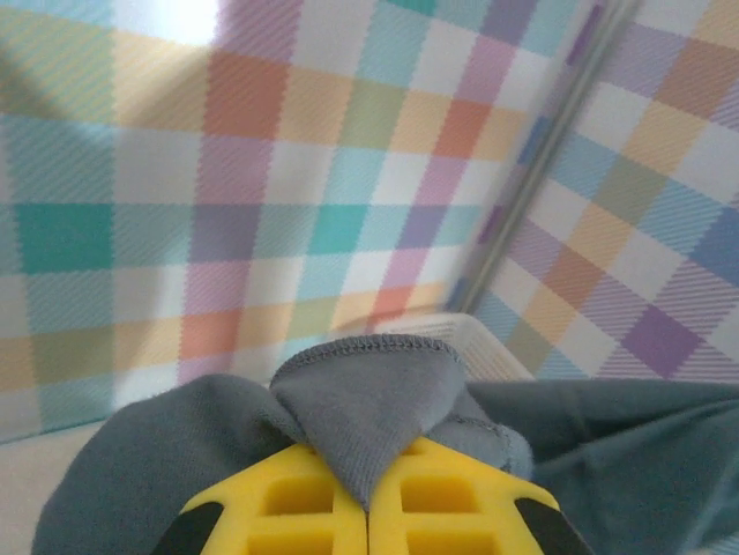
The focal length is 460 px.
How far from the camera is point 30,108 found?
40.3cm

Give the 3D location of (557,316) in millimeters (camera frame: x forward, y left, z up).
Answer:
(850, -365, -70)

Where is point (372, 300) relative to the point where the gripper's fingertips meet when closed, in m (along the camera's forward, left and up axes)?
(0.748, -0.017, -0.003)

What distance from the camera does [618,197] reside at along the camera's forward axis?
0.740m

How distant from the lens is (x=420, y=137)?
0.666 metres

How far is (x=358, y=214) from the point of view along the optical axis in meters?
0.693

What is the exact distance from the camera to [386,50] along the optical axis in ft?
1.811

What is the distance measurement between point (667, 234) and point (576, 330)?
0.223 meters

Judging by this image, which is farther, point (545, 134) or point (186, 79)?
point (545, 134)

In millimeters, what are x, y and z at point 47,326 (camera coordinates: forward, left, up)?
(535, 375, -57)

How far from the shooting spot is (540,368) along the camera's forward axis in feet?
2.903

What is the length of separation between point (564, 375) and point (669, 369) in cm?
18.1

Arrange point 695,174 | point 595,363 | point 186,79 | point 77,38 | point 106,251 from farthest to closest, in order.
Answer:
1. point 595,363
2. point 695,174
3. point 106,251
4. point 186,79
5. point 77,38

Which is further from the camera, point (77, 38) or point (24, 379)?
point (24, 379)

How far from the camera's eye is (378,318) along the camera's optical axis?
0.886m

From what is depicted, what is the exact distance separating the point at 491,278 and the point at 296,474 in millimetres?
929

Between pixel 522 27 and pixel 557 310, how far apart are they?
0.486 meters

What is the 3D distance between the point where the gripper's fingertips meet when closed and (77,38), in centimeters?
45.9

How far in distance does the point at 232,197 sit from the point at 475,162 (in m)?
0.416

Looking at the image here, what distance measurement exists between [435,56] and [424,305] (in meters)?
0.500

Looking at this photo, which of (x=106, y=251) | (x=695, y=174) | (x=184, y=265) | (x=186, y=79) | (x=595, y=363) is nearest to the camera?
(x=186, y=79)

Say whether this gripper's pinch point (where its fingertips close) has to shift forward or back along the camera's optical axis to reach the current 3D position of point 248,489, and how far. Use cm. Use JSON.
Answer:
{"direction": "back", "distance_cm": 2.7}

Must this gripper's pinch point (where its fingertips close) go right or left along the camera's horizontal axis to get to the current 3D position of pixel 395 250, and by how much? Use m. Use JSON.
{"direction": "right", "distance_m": 0.056}

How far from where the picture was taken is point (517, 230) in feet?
2.932

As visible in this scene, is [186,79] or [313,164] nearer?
[186,79]

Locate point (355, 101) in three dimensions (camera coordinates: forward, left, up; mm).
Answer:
(572, 10, 225)

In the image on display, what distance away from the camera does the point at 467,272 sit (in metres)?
0.960
